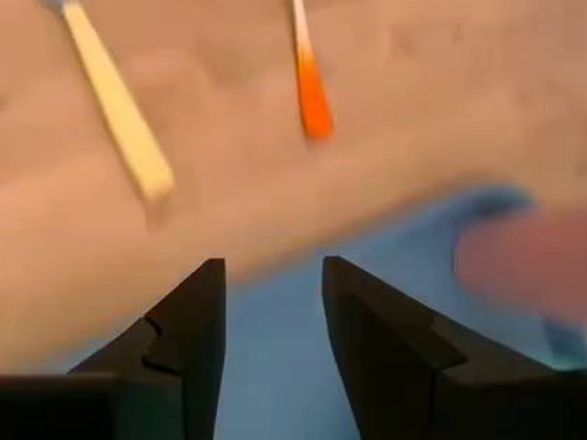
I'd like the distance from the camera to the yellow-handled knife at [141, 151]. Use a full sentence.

The yellow-handled knife at [141, 151] lies at roughly 0.253 meters from the camera.

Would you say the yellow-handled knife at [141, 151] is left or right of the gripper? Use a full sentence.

Relative to my fingers, the yellow-handled knife at [141, 151] is on my left.

